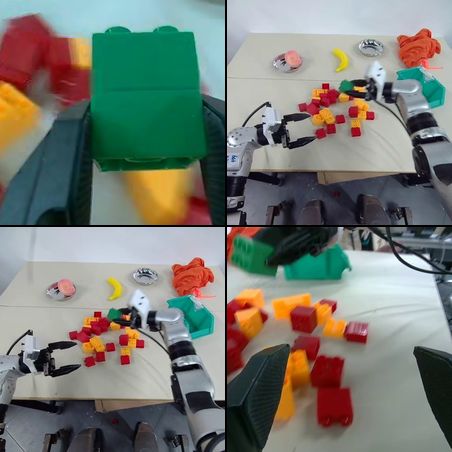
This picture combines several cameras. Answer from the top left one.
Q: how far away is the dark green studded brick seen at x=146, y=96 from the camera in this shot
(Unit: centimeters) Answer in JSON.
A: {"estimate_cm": 8.9}
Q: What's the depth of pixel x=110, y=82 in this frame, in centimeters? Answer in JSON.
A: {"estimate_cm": 9.0}
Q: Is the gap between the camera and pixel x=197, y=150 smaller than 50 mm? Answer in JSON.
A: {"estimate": false}
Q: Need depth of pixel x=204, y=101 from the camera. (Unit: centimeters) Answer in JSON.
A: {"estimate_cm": 8.9}
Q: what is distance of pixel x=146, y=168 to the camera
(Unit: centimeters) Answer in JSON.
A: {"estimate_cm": 9.7}
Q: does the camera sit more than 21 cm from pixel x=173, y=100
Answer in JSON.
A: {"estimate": false}
